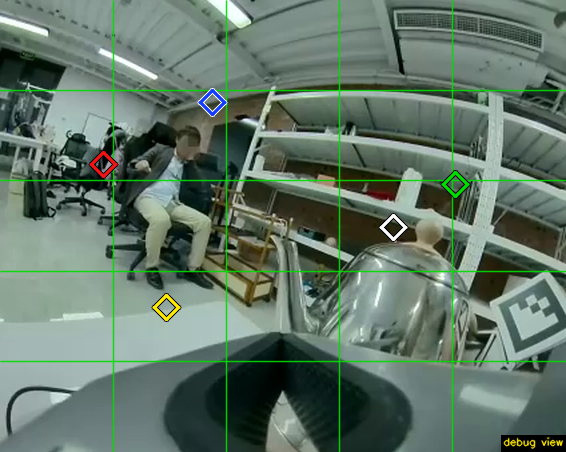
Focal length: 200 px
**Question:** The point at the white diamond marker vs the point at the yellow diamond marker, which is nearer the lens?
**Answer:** The point at the yellow diamond marker.

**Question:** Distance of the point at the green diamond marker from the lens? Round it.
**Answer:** About 1.3 m.

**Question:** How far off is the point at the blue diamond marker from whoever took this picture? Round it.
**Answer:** About 3.5 m.

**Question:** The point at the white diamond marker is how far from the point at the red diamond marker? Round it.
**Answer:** About 3.3 m.

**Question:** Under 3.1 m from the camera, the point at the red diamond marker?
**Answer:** Yes.

